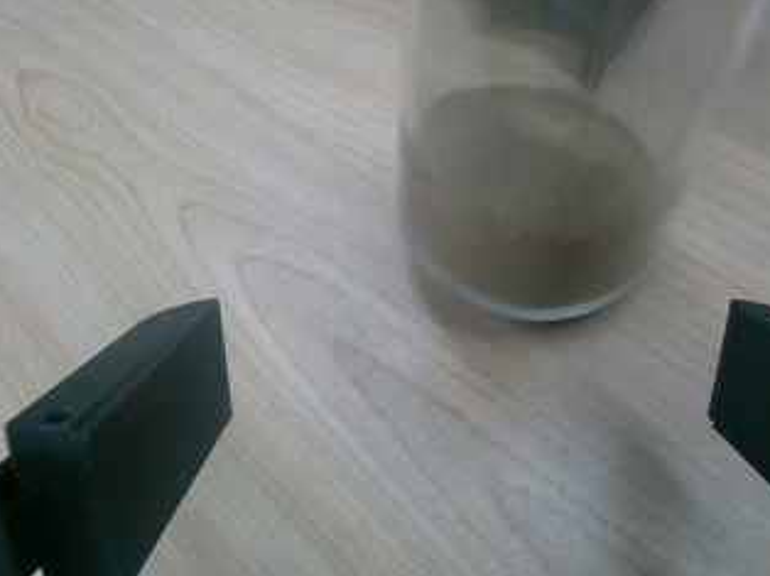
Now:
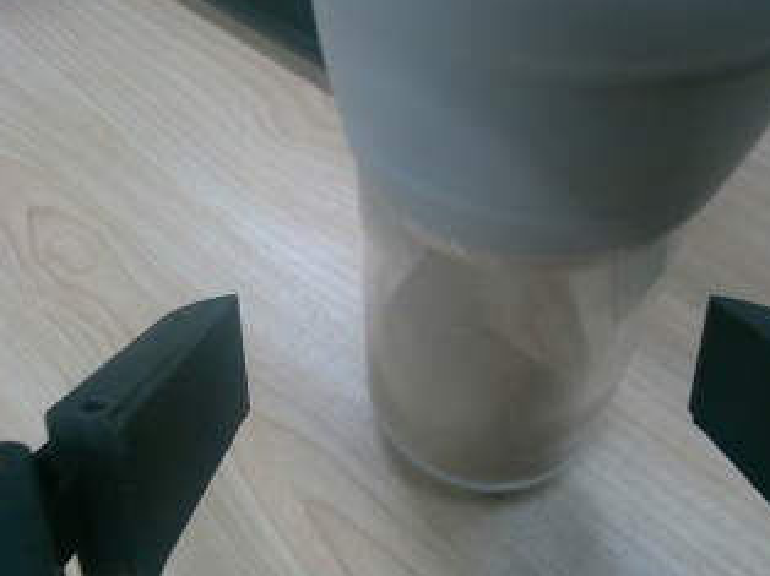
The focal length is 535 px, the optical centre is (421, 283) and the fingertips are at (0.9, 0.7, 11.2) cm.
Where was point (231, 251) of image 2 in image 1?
[240, 107]
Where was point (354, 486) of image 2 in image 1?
[385, 329]
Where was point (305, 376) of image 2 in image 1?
[326, 223]
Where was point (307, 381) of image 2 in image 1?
[329, 228]
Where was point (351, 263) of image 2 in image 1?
[374, 115]
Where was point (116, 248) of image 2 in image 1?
[114, 108]
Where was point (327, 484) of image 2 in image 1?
[355, 328]
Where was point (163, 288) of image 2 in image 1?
[167, 144]
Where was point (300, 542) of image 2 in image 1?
[328, 386]
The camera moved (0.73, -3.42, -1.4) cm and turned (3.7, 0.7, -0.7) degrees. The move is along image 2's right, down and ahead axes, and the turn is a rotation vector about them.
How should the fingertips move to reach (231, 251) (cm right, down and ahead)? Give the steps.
Match in image 1: (240, 107)
Lens distortion: small
With the camera's turn undone = (240, 107) rotated by (-3.7, -0.7, 0.7) degrees = (238, 142)
Disparity in y = 142 - 251 = -109 px
Pixels from centre = 142 - 283 = -141 px
Depth = (focal length * move down - pixels from centre * move ahead) / disparity = (535 * (-3.42) - (-141) * (-1.4)) / (-109) = (-1829.7 - 197.4) / (-109) = -2027.1 / (-109) = 18.6 cm
Right of the camera = (x - centre x) * depth / focal length = (231 - 421) * 18.6 / 535 = -6.6 cm
Down from the camera = (y - centre y) * depth / focal length = (251 - 283) * 18.6 / 535 = -1.1 cm
From the fingertips = (right, down, depth) - fingertips = (-6.6, -1.1, 18.6) - (0.9, 0.7, 11.2) = (-7.5, -1.8, 7.4) cm
Between the fingers? no
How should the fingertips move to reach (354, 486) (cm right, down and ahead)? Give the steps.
Match in image 1: (385, 329)
Lens distortion: small
With the camera's turn undone = (385, 329) rotated by (-3.7, -0.7, 0.7) degrees = (377, 364)
Disparity in y = 364 - 486 = -122 px
Pixels from centre = 364 - 283 = 81 px
Depth = (focal length * move down - pixels from centre * move ahead) / disparity = (535 * (-3.42) - 81 * (-1.4)) / (-122) = (-1829.7 - (-113.4)) / (-122) = -1716.3 / (-122) = 14.1 cm
Right of the camera = (x - centre x) * depth / focal length = (354 - 421) * 14.1 / 535 = -1.8 cm
Down from the camera = (y - centre y) * depth / focal length = (486 - 283) * 14.1 / 535 = 5.4 cm
From the fingertips = (right, down, depth) - fingertips = (-1.8, 5.4, 14.1) - (0.9, 0.7, 11.2) = (-2.7, 4.7, 2.9) cm
Between the fingers? no
